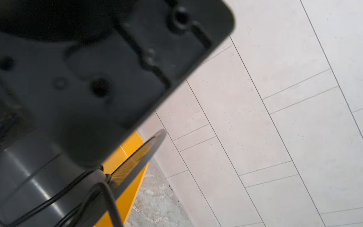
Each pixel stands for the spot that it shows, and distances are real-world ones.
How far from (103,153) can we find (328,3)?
0.549 m

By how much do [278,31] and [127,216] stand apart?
464mm

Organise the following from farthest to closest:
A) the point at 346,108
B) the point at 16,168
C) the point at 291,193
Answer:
the point at 291,193, the point at 346,108, the point at 16,168

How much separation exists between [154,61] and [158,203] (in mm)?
580

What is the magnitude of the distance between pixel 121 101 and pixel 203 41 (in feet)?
0.105

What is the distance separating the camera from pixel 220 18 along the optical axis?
0.074 metres

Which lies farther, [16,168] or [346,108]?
[346,108]

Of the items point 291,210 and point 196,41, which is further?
point 291,210

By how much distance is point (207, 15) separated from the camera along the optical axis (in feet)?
0.237

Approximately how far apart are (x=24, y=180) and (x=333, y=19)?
0.562 m

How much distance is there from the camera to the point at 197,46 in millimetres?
69

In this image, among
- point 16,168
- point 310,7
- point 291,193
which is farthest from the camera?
point 291,193

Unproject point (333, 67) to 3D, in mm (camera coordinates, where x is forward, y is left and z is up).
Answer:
(507, -294, 82)

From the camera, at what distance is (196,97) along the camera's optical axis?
59.4cm

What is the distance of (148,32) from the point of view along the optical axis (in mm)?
62

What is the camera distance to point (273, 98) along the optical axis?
0.551 m

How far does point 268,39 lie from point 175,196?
464 mm

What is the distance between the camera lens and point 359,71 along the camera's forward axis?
1.643ft

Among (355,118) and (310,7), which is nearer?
(310,7)

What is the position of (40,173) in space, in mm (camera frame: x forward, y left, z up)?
(120, 89, -35)

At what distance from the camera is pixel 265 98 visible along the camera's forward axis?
0.555m

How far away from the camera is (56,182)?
125mm

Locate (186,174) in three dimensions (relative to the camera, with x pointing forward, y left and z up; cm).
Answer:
(67.4, -0.8, -17.8)
